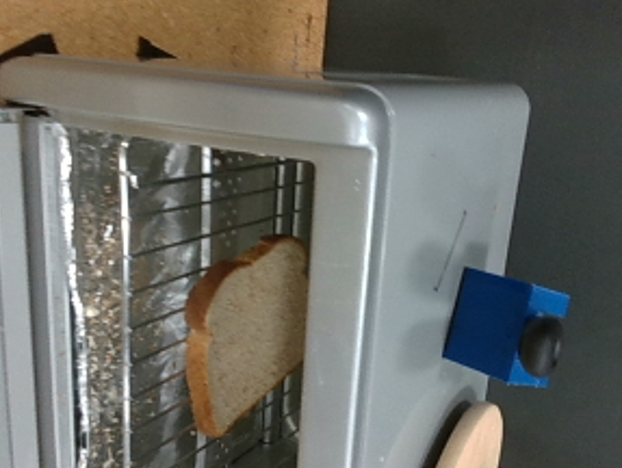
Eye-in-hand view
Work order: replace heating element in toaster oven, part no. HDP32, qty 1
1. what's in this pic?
A slice of bread sits on the wire rack of an open silver toaster oven, with a blue block with a black knob next to it.
2. The point at x=9, y=349 is less than 82 cm from camera, true? Answer yes or no.
Yes.
3. Give me the range from the camera to the point at x=397, y=297. (Unit: centimeters)
28.6 cm.
4. Nearer to camera: the point at x=89, y=53, or the black knob @ x=542, y=345?
The black knob @ x=542, y=345.
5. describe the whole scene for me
The view looks sideways at a silver toaster oven with its door open and a slice of bread on the wire rack inside, above a crumb-covered foil lining. On top of the oven there's a blue block with a black knob and part of a round-edged light wooden piece. A brown board with black tape is behind one side of the oven, and the rest of the background is dark grey.
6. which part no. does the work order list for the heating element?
HDP32
7. Find the distance between the rack @ x=161, y=222 and the camera. (Unit: centimeters)
38.9 cm.
